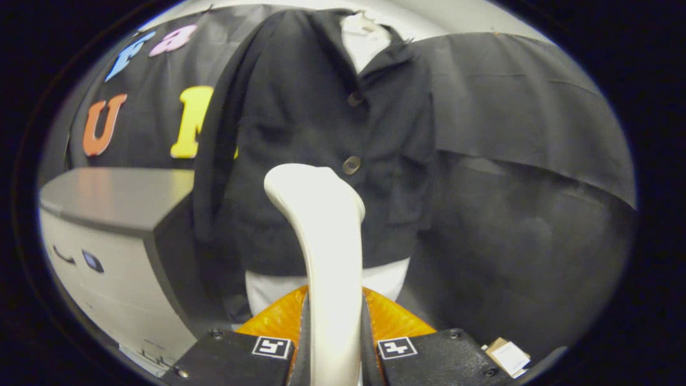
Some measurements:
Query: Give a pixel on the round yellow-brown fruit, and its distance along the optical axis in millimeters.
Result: I can't find the round yellow-brown fruit in this picture.
